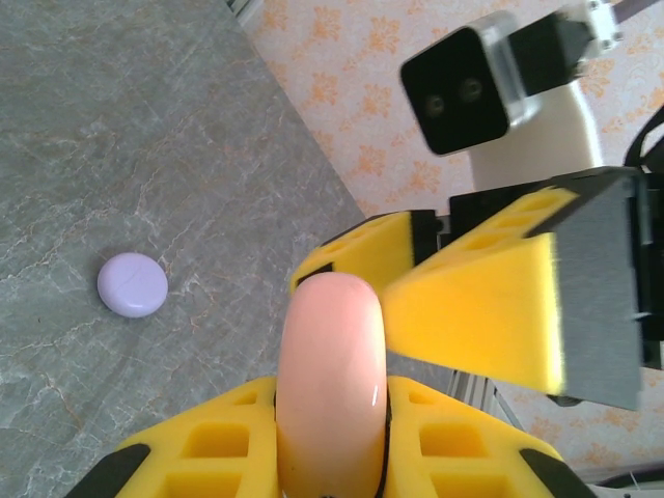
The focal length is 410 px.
width check, the purple case at (132, 284) vs 0.8 in: is it wider
Answer yes or no. Answer: yes
Say which is more distant from the camera: the purple case at (132, 284) or the pink case at (330, 374). Answer: the purple case
